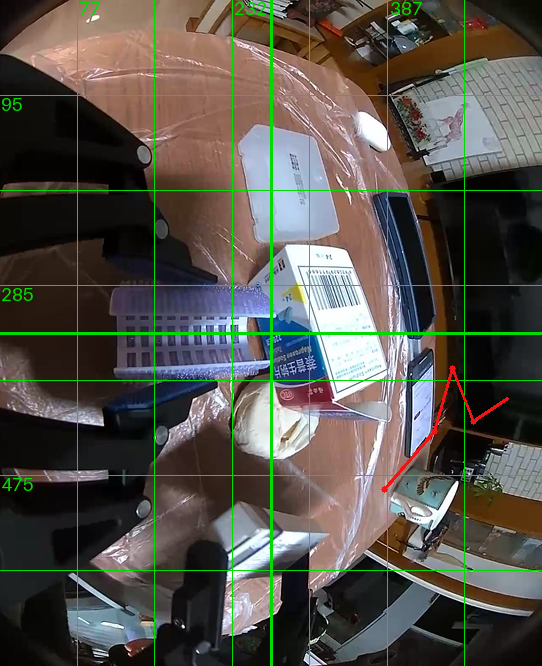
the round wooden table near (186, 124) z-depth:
0.12 m.
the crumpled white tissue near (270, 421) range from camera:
0.14 m.
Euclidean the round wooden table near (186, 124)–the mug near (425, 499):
0.47 m.
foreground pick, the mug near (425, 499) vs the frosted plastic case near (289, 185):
The frosted plastic case.
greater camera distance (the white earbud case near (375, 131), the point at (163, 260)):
The white earbud case near (375, 131).
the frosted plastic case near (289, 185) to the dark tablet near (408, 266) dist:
0.15 m.
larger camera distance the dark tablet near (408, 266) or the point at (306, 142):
The dark tablet near (408, 266).
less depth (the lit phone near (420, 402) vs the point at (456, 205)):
The lit phone near (420, 402).
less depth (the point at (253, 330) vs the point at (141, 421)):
The point at (141, 421).
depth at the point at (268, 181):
0.14 m.
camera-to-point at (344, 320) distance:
0.12 m.
